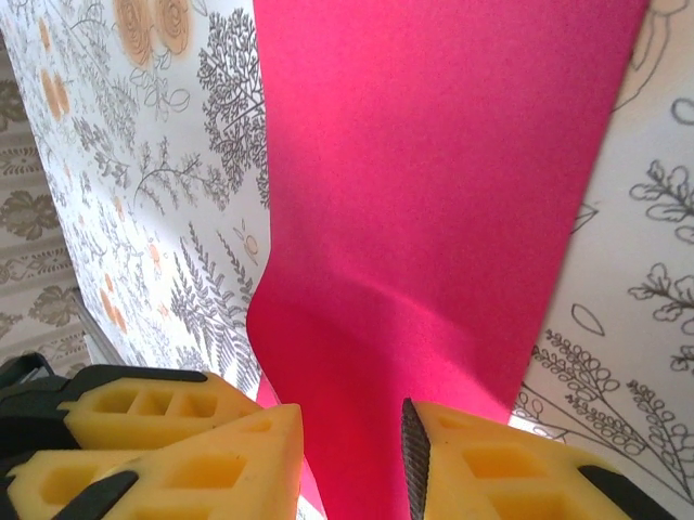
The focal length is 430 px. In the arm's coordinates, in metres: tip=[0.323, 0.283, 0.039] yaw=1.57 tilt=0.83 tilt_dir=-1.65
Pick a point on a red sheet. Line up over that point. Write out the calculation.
Red sheet: pixel (437, 127)
Going straight down, the gripper lands at: (431, 368)
Gap right in the picture ≈ -0.001 m
Gap up in the picture ≈ 0.060 m
Picture right, in the arm's axes = (cos(yaw), sin(yaw)) = (cos(1.57), sin(1.57)) = (0.001, 1.000)
Picture up, in the arm's axes = (-sin(yaw), cos(yaw)) = (-1.000, 0.001)
Move = gap right * picture right + gap up * picture up = -0.001 * (0.001, 1.000) + 0.060 * (-1.000, 0.001) = (-0.060, -0.001) m
New position = tip + move = (0.323, 0.283) + (-0.060, -0.001) = (0.263, 0.282) m
Distance to move = sqrt((-0.060)^2 + (-0.001)^2) = 0.060 m
Lined up already (within 0.02 m)? 0.060 >= 0.02, so no
